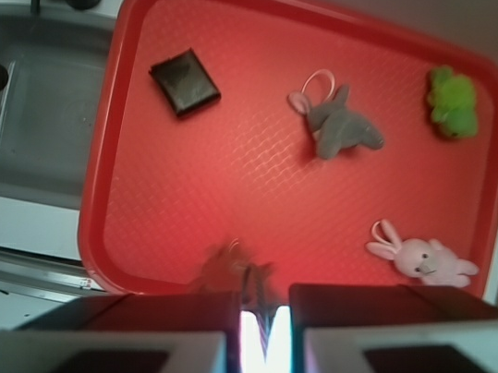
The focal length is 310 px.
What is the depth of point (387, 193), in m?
0.309
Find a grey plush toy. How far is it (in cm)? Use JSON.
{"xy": [340, 128], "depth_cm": 24.7}
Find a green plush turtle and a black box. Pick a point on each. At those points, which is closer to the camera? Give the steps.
Green plush turtle: at (453, 102), depth: about 29.2 cm
Black box: at (183, 80), depth: about 25.4 cm
Compare the depths: 25.4 < 29.2
Closer: black box
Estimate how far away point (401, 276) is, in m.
0.317
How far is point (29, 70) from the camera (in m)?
0.284
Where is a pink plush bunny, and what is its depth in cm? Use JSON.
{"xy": [424, 258], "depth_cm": 29.0}
